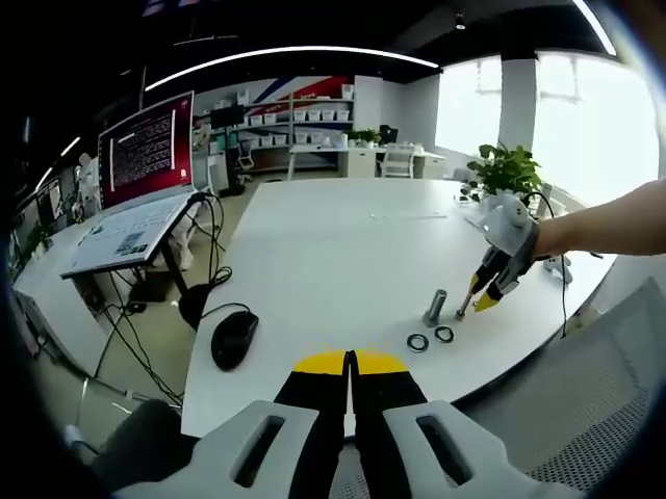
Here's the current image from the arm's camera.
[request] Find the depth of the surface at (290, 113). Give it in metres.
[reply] 4.413 metres
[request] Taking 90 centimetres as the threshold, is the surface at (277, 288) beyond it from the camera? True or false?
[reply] False
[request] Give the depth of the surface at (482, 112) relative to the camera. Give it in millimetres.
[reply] 2363 millimetres
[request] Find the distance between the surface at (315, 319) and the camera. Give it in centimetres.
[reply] 36.3 centimetres
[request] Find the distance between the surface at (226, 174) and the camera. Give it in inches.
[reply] 137.3 inches
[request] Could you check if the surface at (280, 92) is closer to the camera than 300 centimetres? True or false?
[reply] False
